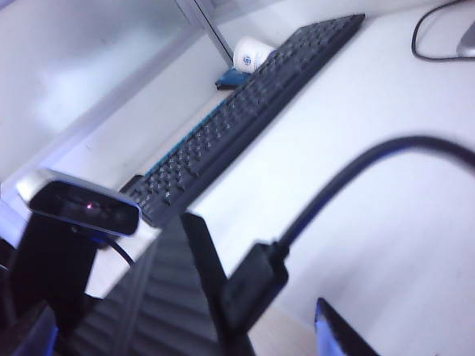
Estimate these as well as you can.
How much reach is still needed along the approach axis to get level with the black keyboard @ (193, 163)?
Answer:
34.7 cm
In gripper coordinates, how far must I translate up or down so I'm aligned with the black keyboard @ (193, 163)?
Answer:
17.5 cm down
